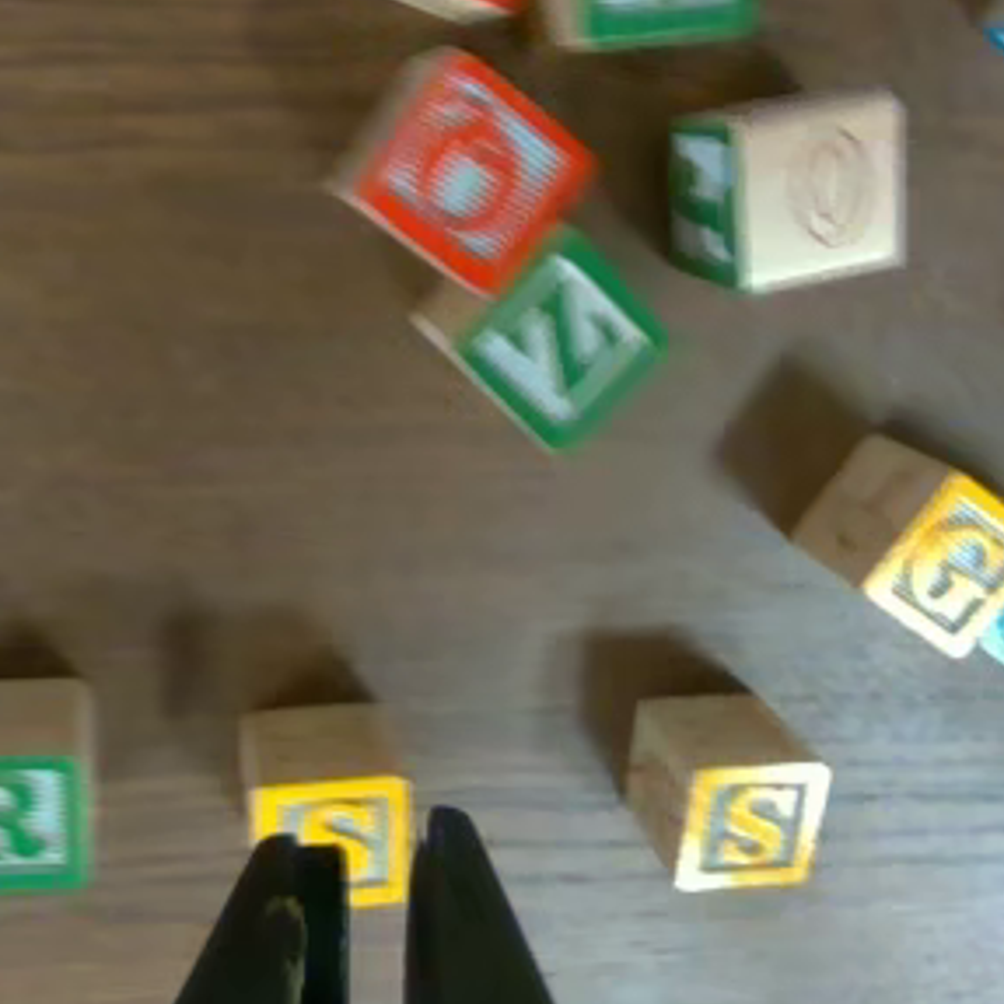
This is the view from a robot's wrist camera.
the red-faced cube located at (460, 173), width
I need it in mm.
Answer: It measures about 35 mm.
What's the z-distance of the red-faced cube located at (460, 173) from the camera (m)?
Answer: About 0.191 m.
